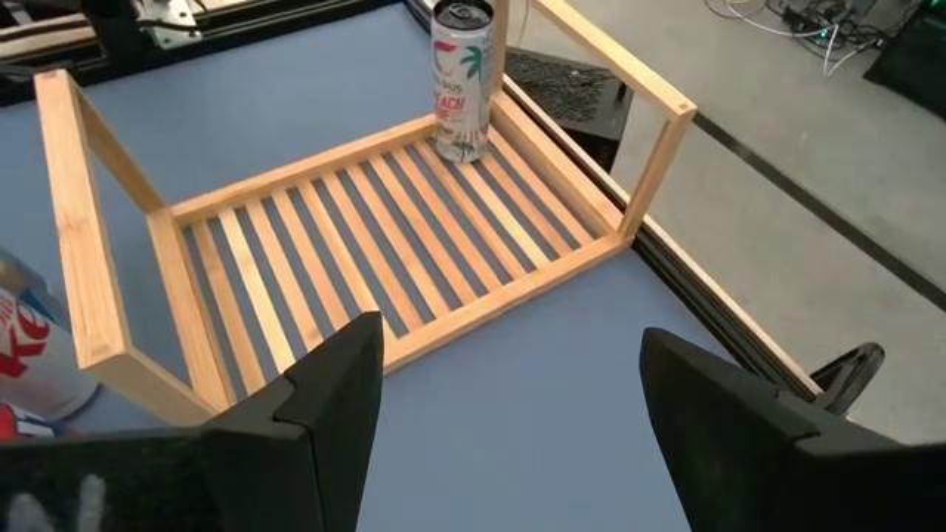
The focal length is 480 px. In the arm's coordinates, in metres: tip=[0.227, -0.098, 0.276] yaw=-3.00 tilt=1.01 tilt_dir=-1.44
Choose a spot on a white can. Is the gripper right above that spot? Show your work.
White can: pixel (461, 24)
Where the gripper would land: below the image
Gap right in the image ≈ -0.027 m
Gap up in the image ≈ 0.363 m
Image right, in the arm's axes = (cos(yaw), sin(yaw)) = (cos(-3.00), sin(-3.00)) = (-0.990, -0.141)
Image up, in the arm's axes = (-sin(yaw), cos(yaw)) = (0.141, -0.990)
Move = gap right · image right + gap up · image up = -0.027 · (-0.990, -0.141) + 0.363 · (0.141, -0.990) = (0.078, -0.356) m
Target = tip + move = (0.227, -0.098) + (0.078, -0.356) = (0.305, -0.454) m
Distance to move = √(0.078² + (-0.356)²) = 0.364 m
Lined up (within 0.02 m)? 0.364 ≥ 0.02, so no
